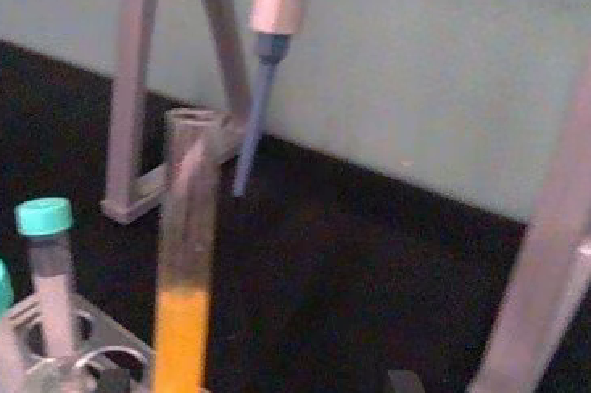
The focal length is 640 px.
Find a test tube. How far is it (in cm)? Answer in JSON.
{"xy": [192, 131], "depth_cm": 20.1}
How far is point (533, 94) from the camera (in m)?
0.418
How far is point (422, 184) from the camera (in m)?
0.504
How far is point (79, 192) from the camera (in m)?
0.503
